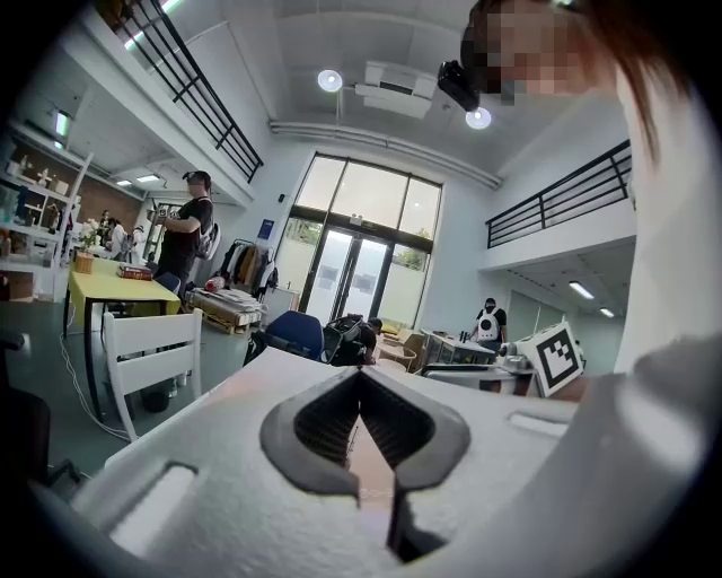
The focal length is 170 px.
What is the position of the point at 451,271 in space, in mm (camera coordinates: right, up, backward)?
(2075, 314, -3595)

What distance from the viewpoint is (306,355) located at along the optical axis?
100.6 cm

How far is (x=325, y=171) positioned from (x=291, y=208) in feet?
4.58

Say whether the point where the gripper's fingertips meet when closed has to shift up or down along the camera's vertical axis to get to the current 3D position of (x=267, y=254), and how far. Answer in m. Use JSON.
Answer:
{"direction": "up", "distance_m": 0.689}

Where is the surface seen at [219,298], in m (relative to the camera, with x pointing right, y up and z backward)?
(-2.328, -0.221, -2.338)

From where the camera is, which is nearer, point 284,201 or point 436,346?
point 436,346

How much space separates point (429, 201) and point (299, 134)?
3833mm

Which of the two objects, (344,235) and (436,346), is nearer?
(436,346)

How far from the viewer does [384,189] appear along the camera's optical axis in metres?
3.96

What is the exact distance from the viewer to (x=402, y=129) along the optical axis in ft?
10.89

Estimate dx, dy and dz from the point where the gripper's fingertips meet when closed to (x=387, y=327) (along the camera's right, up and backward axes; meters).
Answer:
(0.559, -0.846, -3.384)

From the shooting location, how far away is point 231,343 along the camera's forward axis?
193.6 centimetres

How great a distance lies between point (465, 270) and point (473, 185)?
2432mm

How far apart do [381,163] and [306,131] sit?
213.9 centimetres

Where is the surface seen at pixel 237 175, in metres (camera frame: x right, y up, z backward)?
(-2.572, 2.298, -2.733)

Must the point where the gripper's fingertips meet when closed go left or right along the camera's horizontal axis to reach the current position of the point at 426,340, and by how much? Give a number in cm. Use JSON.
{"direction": "right", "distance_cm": 119.0}

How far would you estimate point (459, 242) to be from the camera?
11.916 ft

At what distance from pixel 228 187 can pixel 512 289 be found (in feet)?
23.27

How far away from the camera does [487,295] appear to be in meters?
3.57

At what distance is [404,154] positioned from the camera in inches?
139.28

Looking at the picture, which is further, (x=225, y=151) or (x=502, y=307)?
(x=502, y=307)

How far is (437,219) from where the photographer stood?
3870 millimetres

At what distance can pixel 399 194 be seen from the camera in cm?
395.3

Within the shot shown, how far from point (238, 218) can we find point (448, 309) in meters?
5.42

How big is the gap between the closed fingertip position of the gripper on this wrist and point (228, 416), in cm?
41.7
